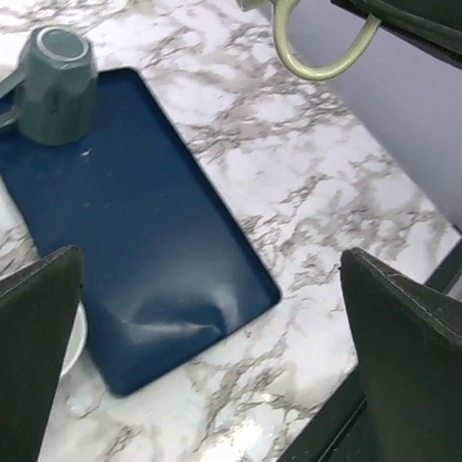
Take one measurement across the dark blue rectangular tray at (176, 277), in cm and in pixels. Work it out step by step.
Real size ≈ 27.1 cm
Opposite edges: (80, 142), (201, 351)
Size in pixels = √((201 - 80)² + (351 - 142)²) = 241 px
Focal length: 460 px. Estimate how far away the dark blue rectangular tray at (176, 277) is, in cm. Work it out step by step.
Distance = focal length · real size / size in pixels = 460 · 27.1 / 241 = 51.7 cm
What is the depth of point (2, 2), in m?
0.587
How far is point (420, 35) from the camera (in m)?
0.189
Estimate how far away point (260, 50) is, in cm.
75.8
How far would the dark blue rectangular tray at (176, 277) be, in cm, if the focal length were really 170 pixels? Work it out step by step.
Distance = focal length · real size / size in pixels = 170 · 27.1 / 241 = 19.1 cm
